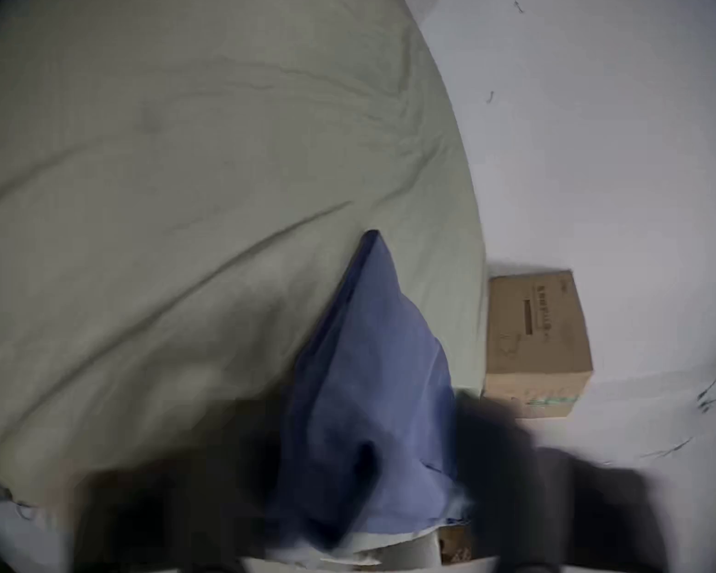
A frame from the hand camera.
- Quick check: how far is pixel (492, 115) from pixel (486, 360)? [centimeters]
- Around 100.1 cm.
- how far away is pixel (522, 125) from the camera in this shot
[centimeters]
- It's 74.7 cm away.
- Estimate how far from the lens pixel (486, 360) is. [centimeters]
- Maybe 100.6 cm.
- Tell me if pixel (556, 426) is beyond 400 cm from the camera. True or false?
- false
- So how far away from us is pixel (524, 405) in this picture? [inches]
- I'd say 41.2 in.
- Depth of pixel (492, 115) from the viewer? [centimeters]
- 77.0 cm, roughly.
